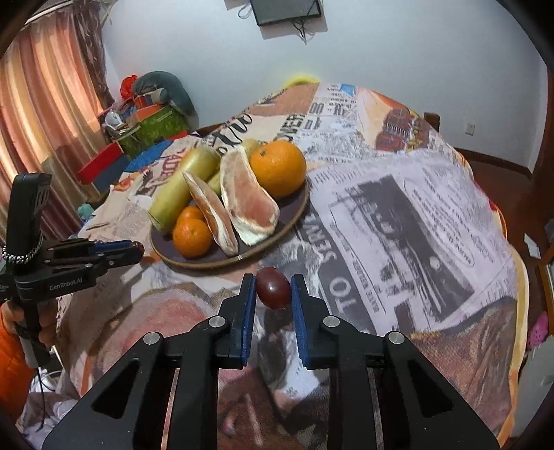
Question: Along the viewing direction, how far away is the spot at (180, 262)?
1: 184 mm
2: 22 mm
3: 45 mm
4: 91 mm
Answer: 1

Question: Along the viewing direction, how far away is the spot at (368, 178)?
1: 709 mm
2: 407 mm
3: 1233 mm
4: 234 mm
Answer: 4

Question: Along the viewing direction, how far away is the spot at (426, 228)?
1: 372 mm
2: 181 mm
3: 1578 mm
4: 766 mm
Answer: 2

Question: Along the viewing direction, how far away is the spot at (342, 199)?
1: 132 mm
2: 215 mm
Answer: 2

Question: Along the viewing direction, how far away is the spot at (184, 96)?
1: 1333 mm
2: 743 mm
3: 414 mm
4: 231 mm
Answer: 1

Question: Along the viewing direction, how far away is the spot at (137, 339)?
1: 238 mm
2: 143 mm
Answer: 2

Question: The spot at (383, 340) is how far from the camera?
1: 40 mm
2: 65 mm
3: 24 mm
4: 107 mm
Answer: 2

